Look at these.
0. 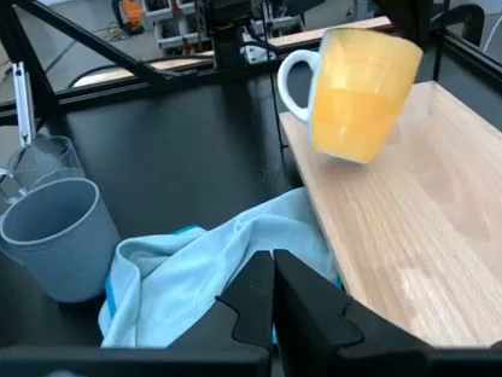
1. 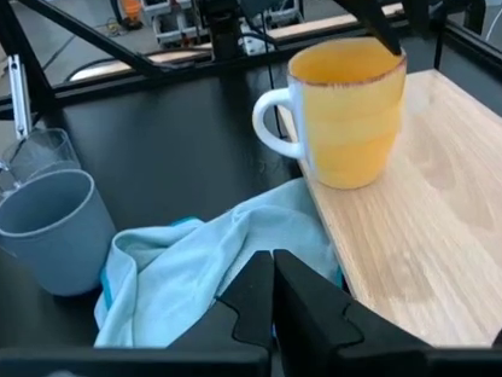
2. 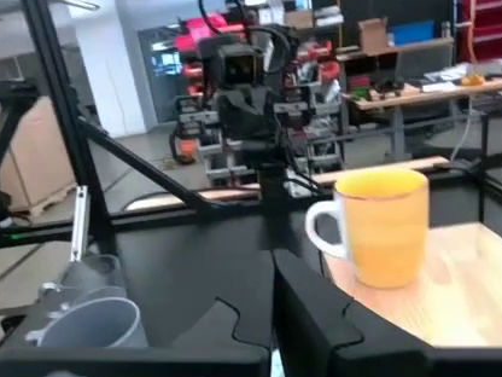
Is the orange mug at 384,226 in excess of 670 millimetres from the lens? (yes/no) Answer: No
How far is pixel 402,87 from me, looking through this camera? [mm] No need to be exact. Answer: 2292 millimetres
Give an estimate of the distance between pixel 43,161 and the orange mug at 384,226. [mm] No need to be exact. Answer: 3842 millimetres
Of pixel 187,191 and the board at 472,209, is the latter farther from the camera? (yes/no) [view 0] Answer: No
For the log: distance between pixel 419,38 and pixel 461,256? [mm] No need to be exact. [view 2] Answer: 3585 millimetres
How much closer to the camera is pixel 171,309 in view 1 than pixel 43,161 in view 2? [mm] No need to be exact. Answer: 3282 millimetres
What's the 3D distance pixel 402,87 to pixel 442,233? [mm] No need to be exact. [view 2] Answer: 2030 millimetres
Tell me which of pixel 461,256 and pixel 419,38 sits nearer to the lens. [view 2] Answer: Pixel 461,256
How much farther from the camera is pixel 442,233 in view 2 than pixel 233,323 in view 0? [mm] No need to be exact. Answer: 410 millimetres
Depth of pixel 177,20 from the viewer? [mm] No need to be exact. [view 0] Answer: 2075 millimetres
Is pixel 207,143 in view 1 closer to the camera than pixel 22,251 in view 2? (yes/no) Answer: Yes
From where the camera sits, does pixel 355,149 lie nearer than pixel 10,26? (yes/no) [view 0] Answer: Yes
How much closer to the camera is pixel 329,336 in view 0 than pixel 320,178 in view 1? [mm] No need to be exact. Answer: 276 millimetres
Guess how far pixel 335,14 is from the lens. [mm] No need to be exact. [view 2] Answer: 2034 millimetres
